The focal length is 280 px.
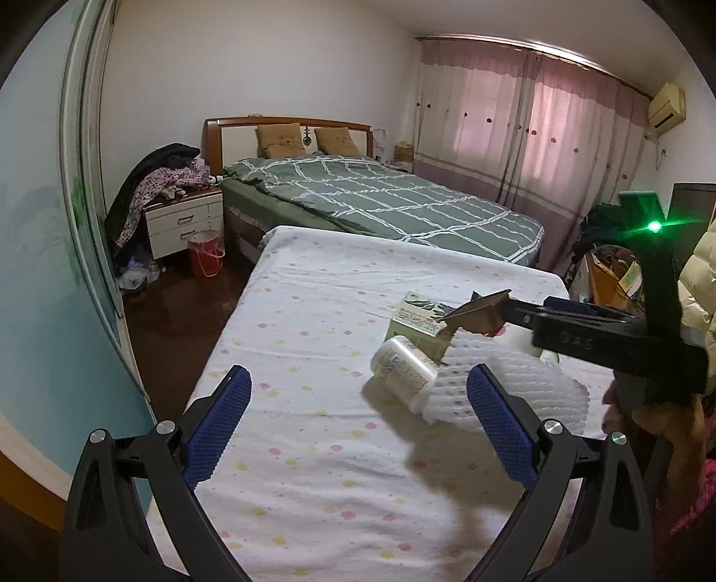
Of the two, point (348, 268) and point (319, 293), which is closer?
point (319, 293)

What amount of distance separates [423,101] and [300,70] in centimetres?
171.9

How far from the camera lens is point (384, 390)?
0.846ft

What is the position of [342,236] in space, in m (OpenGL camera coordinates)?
(-0.023, 0.105, -0.488)

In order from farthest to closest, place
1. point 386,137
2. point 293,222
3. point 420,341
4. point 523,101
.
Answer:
point 386,137
point 523,101
point 293,222
point 420,341

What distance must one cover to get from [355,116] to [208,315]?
8.474 ft

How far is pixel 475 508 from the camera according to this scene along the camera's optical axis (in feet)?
0.518

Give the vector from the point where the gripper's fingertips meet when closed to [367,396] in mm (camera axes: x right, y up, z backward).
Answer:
(12, -62, -119)

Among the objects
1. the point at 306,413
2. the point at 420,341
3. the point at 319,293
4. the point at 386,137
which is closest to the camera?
the point at 306,413

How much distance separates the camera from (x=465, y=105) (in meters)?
2.511

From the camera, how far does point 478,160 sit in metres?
2.693

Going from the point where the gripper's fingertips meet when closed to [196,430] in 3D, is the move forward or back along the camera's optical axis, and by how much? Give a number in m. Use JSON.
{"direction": "back", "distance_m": 0.063}

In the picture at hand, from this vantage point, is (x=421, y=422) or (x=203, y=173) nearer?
(x=421, y=422)

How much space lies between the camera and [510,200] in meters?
2.577

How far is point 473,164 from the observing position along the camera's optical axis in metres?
2.745

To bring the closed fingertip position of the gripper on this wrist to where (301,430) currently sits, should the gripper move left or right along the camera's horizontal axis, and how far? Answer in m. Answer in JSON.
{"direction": "left", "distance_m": 0.046}

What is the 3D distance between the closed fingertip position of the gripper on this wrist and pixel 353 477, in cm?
11.9

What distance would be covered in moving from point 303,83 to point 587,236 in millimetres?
2972

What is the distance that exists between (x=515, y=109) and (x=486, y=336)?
3262 millimetres

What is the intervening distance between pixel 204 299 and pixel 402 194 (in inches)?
57.47

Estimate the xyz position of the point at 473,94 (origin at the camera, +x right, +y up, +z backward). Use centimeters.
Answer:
(138.6, 236.2, -238.6)

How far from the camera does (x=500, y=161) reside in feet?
8.226

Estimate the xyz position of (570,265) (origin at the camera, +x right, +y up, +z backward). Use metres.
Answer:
(2.230, 0.301, -2.201)

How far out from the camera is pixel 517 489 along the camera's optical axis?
16.8 cm

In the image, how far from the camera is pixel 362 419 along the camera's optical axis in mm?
228

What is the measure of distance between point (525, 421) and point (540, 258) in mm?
3137
